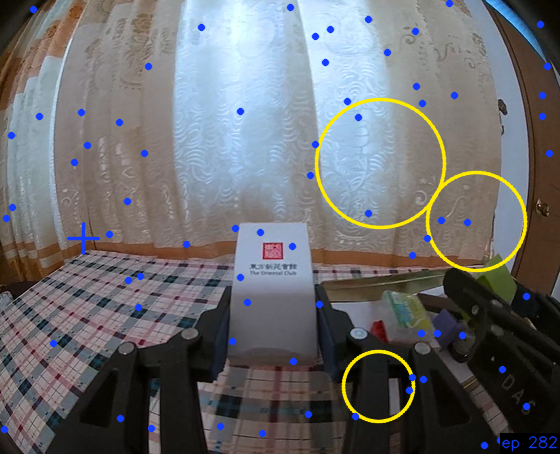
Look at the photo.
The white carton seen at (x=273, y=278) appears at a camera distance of 0.106 metres.
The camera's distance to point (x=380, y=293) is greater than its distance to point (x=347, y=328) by 0.210 metres.
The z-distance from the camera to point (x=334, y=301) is 0.283 metres.
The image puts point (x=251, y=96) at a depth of 0.357 metres.
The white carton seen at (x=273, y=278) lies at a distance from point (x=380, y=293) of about 0.249 metres.
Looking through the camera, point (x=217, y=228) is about 0.428 metres away.
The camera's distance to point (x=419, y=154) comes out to 0.346 metres.
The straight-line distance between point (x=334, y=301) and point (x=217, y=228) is 0.266 metres.
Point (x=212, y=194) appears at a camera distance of 0.406 metres.
